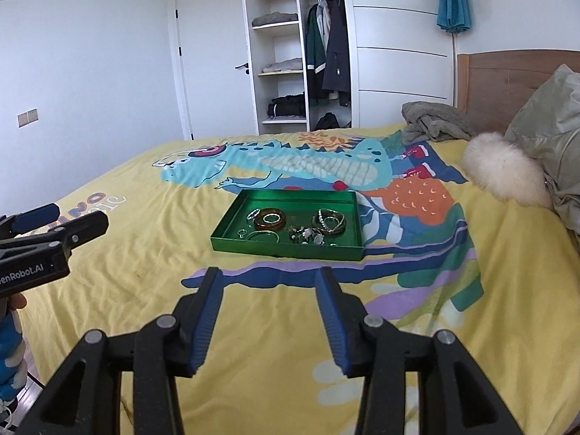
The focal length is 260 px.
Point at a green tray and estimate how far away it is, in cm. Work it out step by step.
Position in the image: (299, 205)
Endpoints: (219, 222), (360, 226)
Apparent size = √((360 - 219)² + (226 - 222)²) = 141 px
True size ≈ 31.3 cm
Depth = focal length · true size / apparent size = 260 · 31.3 / 141 = 57.7 cm
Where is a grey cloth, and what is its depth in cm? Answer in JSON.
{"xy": [433, 121], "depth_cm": 75.1}
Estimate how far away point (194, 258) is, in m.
0.496
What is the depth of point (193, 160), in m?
1.084
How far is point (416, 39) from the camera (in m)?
1.172
